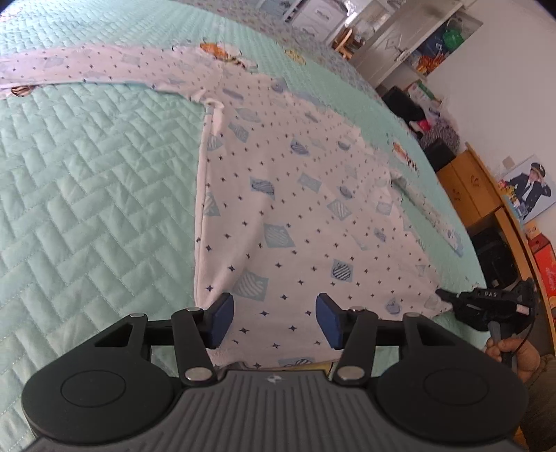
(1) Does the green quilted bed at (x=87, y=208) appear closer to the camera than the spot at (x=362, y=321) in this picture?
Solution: No
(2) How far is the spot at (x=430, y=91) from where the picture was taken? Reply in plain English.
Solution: The camera is separated from the spot at (x=430, y=91) by 69.5 inches.
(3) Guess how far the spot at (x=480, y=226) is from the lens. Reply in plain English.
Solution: Measured from the camera, the spot at (x=480, y=226) is 46.2 inches away.
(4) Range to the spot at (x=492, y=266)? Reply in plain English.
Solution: The camera sees the spot at (x=492, y=266) at a depth of 44.4 inches.
